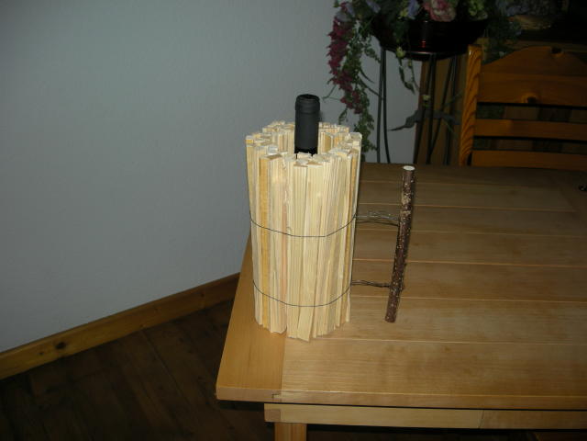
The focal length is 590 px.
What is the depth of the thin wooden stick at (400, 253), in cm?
77.7
